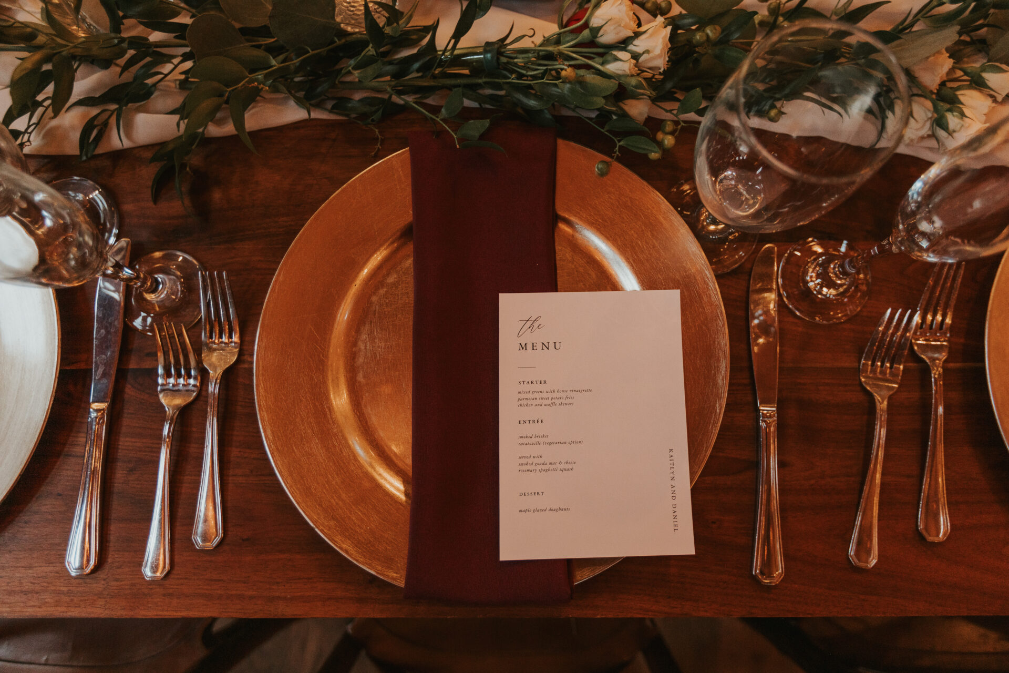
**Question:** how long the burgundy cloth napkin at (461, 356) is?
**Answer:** About 30.6 cm.

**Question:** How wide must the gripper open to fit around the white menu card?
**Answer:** About 11.9 cm.

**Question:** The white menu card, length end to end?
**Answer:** About 17.0 cm.

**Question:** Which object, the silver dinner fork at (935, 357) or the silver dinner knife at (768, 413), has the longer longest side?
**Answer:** The silver dinner knife.

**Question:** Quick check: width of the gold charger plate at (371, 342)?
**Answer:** About 31.1 cm.

